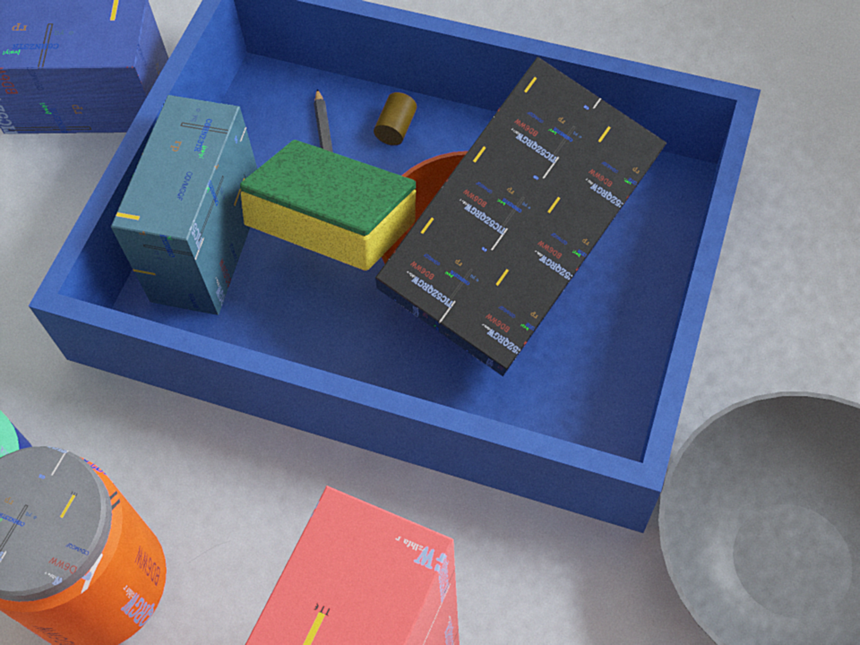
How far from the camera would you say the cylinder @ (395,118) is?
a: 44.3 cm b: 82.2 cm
b: 82.2 cm
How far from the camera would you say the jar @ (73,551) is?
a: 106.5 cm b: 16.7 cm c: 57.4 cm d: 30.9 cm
c: 57.4 cm
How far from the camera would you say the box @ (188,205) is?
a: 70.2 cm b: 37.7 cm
a: 70.2 cm
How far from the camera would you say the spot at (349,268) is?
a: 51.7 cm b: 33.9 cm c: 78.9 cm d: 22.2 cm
c: 78.9 cm
